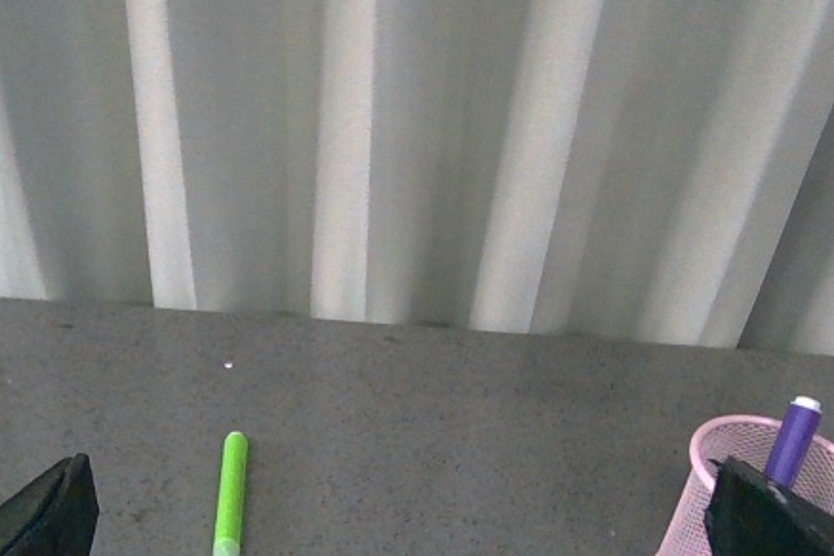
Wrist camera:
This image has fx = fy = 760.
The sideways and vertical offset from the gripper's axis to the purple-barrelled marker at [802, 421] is 24.2 centimeters right and 17.0 centimeters down.
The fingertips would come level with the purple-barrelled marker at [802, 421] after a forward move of 24.0 centimeters.
